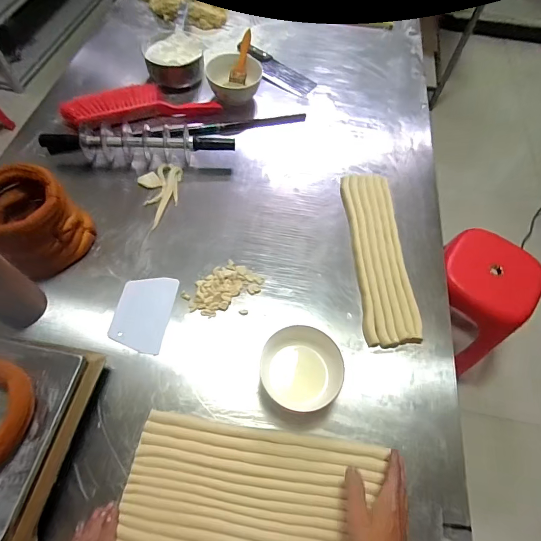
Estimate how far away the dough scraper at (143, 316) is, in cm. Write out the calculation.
Edge pixels: (162, 277), (139, 352)
Physical size across the line of sight: about 14.9 cm
Size in the image = sqrt((162 - 139)^2 + (352 - 277)^2) = 78 px
Focal length: about 350 px
Distance = focal length * physical size / size in the image = 350 * 14.9 / 78 = 66.9 cm
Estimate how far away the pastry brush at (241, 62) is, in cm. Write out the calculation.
Edge pixels: (248, 28), (241, 84)
Physical size across the line of sight: about 15.6 cm
Size in the image = sqrt((248 - 241)^2 + (84 - 28)^2) = 56 px
Distance = focal length * physical size / size in the image = 350 * 15.6 / 56 = 97.5 cm
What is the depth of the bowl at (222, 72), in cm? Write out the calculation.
Edge pixels: (205, 77), (262, 77)
Physical size across the line of sight: about 15.3 cm
Size in the image = 262 - 205 = 57 px
Distance = focal length * physical size / size in the image = 350 * 15.3 / 57 = 93.9 cm
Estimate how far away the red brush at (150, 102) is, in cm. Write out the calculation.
Edge pixels: (61, 118), (218, 102)
Physical size across the line of sight: about 40.6 cm
Size in the image = sqrt((218 - 61)^2 + (118 - 102)^2) = 158 px
Distance = focal length * physical size / size in the image = 350 * 40.6 / 158 = 89.9 cm
